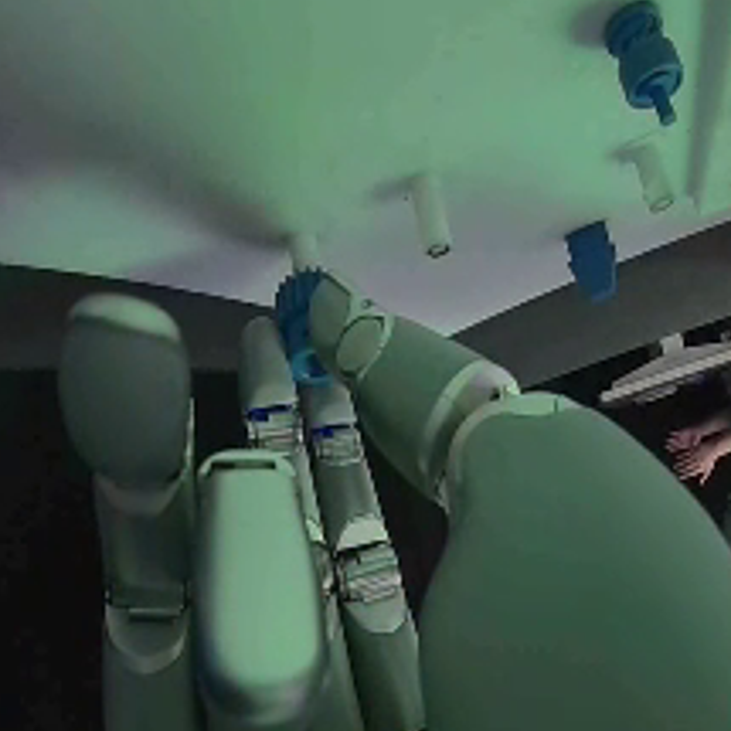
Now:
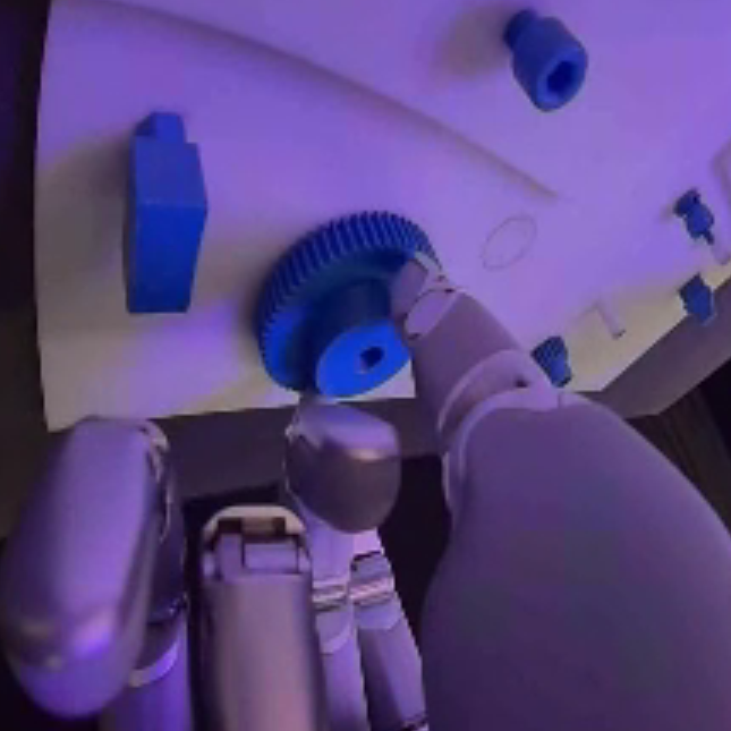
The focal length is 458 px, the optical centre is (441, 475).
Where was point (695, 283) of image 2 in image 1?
[588, 236]
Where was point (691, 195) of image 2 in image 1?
[647, 11]
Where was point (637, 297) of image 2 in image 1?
[493, 206]
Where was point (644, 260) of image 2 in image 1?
[517, 122]
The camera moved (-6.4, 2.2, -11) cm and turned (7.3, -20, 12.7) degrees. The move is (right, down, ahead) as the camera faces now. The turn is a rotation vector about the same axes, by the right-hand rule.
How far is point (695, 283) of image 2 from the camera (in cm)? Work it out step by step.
In image 1: (588, 236)
Lens distortion: too large to triangulate
Estimated depth ≈ 26.4 cm
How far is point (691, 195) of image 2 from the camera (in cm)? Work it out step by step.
In image 1: (647, 11)
Lens distortion: too large to triangulate
Estimated depth ≈ 17.5 cm
